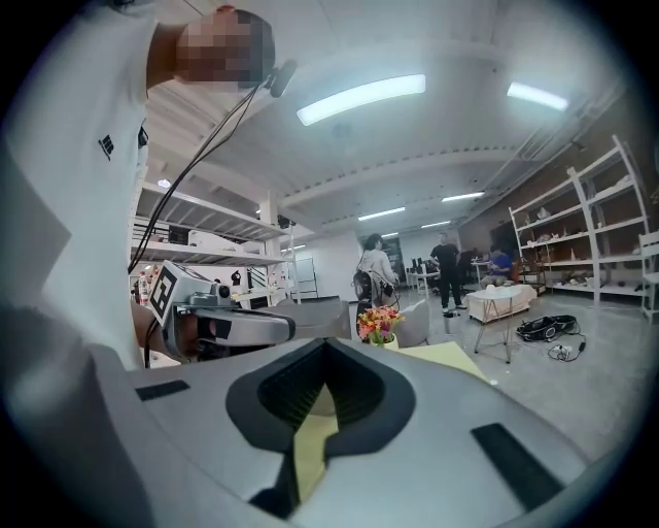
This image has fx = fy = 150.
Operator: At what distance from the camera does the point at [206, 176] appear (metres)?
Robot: The camera is separated from the point at [206, 176] by 1.80 m.
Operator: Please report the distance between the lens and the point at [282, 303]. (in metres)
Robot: By my estimate, the point at [282, 303] is 2.17 m from the camera.
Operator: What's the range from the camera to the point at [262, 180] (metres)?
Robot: In this image, the depth of the point at [262, 180] is roughly 2.63 m.
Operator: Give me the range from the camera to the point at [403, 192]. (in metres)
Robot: The point at [403, 192] lies at roughly 3.63 m from the camera.
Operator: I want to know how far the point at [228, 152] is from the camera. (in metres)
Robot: Seen from the camera, the point at [228, 152] lies at a depth of 1.76 m.
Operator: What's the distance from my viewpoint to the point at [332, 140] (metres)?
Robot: The camera is separated from the point at [332, 140] by 1.95 m.
